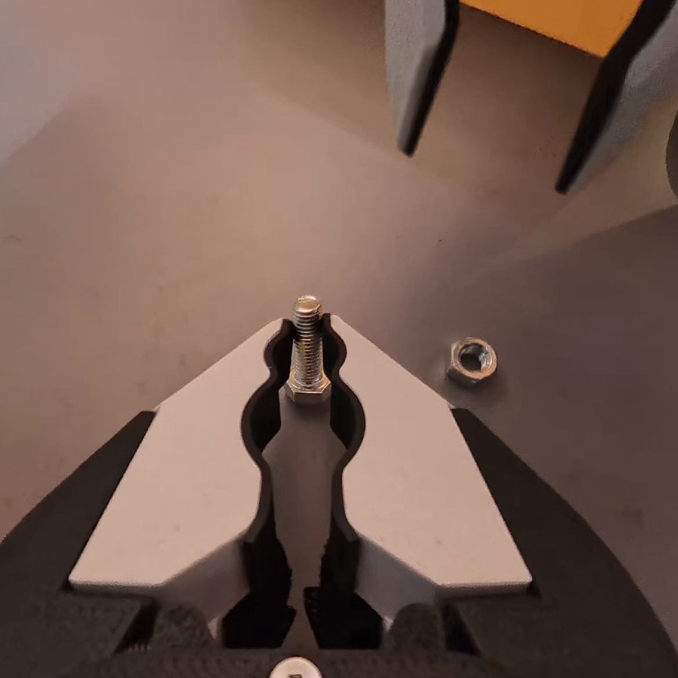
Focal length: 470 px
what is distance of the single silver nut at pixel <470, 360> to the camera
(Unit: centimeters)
18.2 centimeters
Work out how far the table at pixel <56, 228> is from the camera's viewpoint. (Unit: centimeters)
19.9 centimeters
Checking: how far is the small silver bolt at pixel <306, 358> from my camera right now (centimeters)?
15.0 centimeters
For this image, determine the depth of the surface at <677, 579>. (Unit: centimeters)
15.2 centimeters
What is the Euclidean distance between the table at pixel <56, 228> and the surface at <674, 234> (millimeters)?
267 millimeters
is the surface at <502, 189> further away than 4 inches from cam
yes
